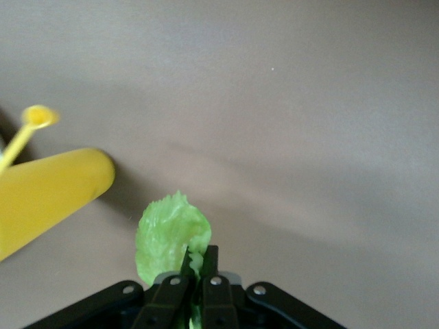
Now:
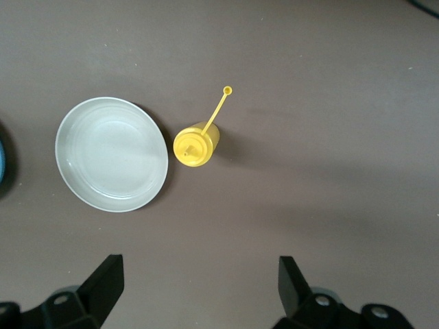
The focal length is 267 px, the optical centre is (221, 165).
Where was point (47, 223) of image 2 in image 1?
out of view
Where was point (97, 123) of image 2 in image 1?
out of view
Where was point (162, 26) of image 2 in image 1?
out of view
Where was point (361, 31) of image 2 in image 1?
[384, 50]
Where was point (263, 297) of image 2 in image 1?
out of view
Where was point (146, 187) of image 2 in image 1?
out of view
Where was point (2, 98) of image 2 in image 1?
out of view
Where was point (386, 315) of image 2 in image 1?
on the gripper
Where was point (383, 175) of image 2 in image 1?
[369, 297]
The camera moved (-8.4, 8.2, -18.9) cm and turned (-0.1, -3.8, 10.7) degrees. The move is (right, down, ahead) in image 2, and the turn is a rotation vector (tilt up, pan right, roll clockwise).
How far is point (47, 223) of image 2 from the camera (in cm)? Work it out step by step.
In image 1: out of view, so can't triangulate
Depth by eye ≈ 51.4 cm
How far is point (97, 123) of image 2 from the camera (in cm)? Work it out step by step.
In image 1: out of view, so can't triangulate
Depth by eye ≈ 45.4 cm
